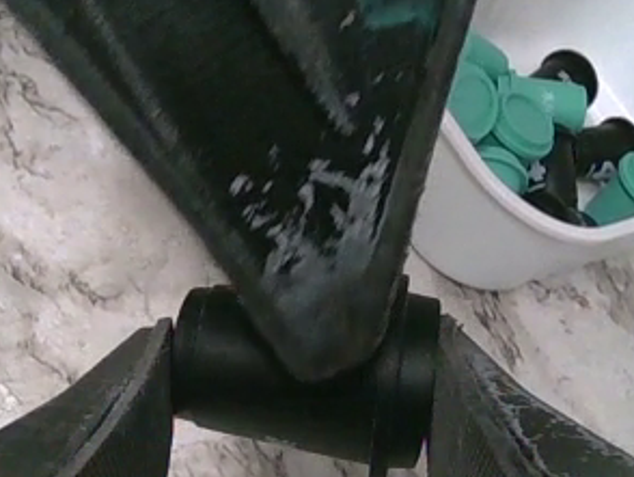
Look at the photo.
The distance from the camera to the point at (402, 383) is 13 centimetres.
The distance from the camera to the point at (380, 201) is 11 centimetres.
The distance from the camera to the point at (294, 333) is 12 centimetres.
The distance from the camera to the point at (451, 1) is 10 centimetres.
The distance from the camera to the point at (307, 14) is 10 centimetres.
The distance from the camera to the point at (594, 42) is 51 centimetres.
